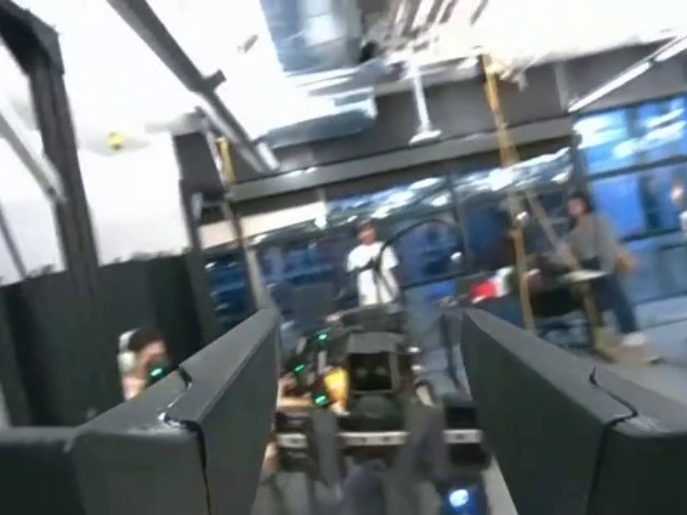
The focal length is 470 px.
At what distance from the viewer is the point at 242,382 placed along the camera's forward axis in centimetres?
7.4

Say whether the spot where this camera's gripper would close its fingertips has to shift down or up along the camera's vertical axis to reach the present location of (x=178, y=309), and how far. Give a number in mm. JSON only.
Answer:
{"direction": "down", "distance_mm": 409}

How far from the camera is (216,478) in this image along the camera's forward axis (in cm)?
6.3

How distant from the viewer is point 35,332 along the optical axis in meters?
3.37

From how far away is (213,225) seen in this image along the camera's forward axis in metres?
5.03

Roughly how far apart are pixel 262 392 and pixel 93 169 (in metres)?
5.07

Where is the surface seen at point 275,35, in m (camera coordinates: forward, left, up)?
(2.448, 0.362, 1.182)

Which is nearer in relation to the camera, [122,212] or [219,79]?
[219,79]

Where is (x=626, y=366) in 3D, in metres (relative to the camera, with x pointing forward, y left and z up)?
(4.218, -2.554, -0.988)

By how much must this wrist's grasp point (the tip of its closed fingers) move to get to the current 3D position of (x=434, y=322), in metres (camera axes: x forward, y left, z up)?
(4.978, -0.975, -0.687)

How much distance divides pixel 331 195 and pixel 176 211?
5.491 feet

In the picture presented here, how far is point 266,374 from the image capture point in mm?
89

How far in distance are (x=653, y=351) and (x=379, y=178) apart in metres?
3.16

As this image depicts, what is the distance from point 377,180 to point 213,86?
10.472ft

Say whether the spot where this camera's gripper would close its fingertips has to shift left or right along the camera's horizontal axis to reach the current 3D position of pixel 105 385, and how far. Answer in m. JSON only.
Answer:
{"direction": "left", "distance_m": 0.335}

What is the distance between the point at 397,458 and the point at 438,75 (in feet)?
16.64

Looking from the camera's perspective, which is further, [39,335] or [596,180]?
[596,180]

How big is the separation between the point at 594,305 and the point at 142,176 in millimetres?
4707

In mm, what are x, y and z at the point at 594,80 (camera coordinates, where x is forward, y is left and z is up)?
(4913, -2659, 1874)

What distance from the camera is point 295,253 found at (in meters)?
5.37

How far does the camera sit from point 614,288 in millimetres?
4512

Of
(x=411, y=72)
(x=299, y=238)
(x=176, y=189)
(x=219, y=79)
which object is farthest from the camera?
(x=299, y=238)

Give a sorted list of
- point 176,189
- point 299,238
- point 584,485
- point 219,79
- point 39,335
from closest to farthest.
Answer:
point 584,485
point 219,79
point 39,335
point 176,189
point 299,238

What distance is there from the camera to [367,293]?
3638 millimetres

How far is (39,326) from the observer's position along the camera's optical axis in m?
3.37

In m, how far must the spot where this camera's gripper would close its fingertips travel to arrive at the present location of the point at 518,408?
0.04
